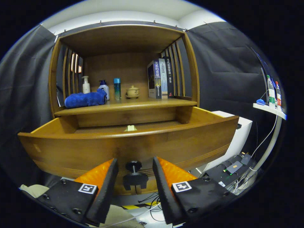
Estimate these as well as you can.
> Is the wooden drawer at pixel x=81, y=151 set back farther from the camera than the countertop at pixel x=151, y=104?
No.
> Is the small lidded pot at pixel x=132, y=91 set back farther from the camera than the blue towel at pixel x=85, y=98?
Yes.
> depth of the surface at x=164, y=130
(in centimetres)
14.6 cm.
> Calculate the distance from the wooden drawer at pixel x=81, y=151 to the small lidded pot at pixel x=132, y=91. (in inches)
20.0 in.
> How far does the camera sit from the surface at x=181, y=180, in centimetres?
8.0 cm.
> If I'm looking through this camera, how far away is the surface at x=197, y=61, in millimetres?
1069 mm.
